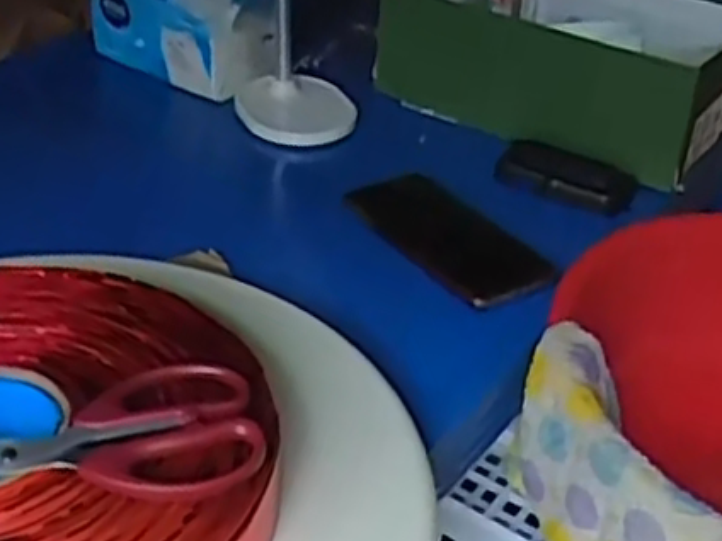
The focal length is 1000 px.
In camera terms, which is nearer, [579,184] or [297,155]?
[579,184]

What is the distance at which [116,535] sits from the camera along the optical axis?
41.8 cm

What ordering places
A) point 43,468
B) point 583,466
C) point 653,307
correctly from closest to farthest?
point 43,468 → point 583,466 → point 653,307

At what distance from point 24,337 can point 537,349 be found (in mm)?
300

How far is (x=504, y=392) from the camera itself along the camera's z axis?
2.133 feet

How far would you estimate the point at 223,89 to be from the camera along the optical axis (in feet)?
3.034

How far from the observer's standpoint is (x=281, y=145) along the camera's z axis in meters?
0.860

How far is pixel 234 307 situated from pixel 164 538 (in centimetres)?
22.1

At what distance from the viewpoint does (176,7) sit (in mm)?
907

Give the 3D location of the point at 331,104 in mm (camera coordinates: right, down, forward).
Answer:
(-27, -152, 918)

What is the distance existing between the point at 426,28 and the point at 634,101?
0.200m

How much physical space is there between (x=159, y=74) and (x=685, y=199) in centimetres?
50.3

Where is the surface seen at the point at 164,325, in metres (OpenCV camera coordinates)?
(-0.105, 0.030, 0.535)

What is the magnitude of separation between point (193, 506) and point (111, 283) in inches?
7.11

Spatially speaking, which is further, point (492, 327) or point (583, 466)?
point (492, 327)

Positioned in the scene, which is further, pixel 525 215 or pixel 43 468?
pixel 525 215

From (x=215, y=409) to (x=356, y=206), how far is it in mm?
334

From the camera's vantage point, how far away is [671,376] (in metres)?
0.758

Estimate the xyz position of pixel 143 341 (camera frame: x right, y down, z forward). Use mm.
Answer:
(-113, 37, 524)

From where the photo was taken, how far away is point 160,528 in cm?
42.1

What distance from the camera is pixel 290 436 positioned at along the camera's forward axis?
1.730ft

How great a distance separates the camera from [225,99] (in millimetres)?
927

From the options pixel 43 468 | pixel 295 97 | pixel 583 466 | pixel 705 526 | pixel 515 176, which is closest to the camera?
pixel 43 468
